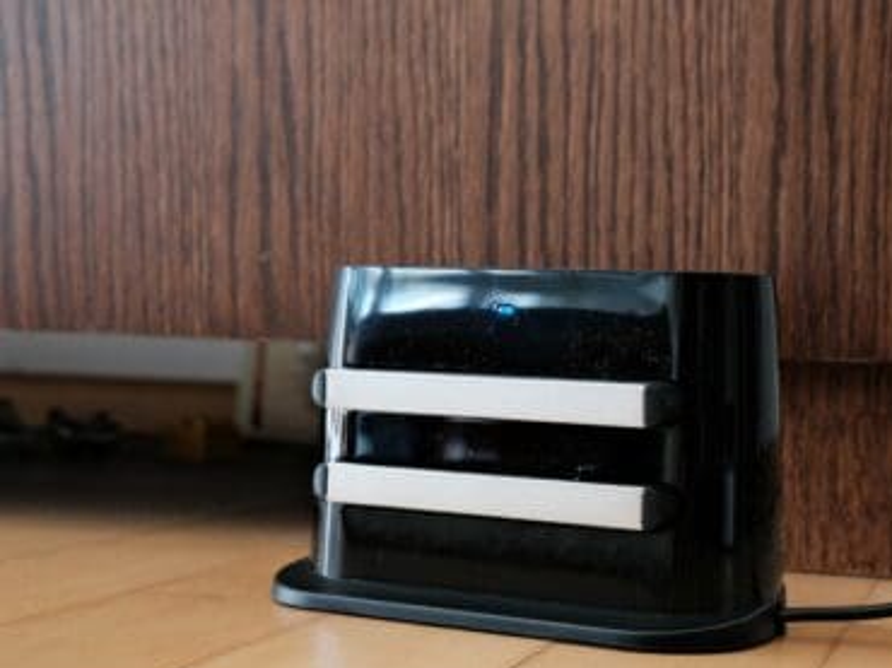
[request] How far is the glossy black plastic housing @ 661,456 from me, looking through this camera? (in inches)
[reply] 23.7 in
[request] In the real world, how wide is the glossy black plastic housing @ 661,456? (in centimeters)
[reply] 12.6 cm
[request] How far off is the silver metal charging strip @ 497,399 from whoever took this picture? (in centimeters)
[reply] 61.6 cm
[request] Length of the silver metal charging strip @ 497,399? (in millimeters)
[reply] 101 mm
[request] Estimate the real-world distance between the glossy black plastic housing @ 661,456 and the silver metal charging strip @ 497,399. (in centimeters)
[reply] 5.1 cm
